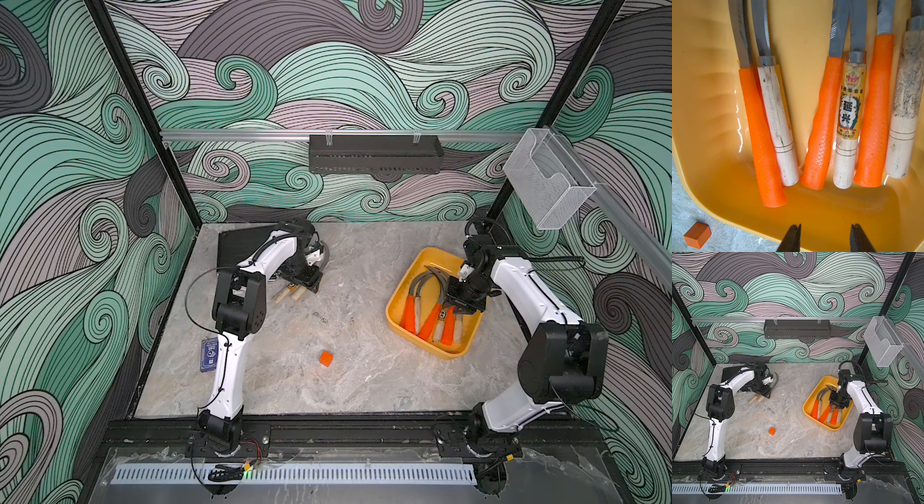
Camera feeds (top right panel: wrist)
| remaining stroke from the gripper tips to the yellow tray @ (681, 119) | 8 cm |
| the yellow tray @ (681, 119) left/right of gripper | left |
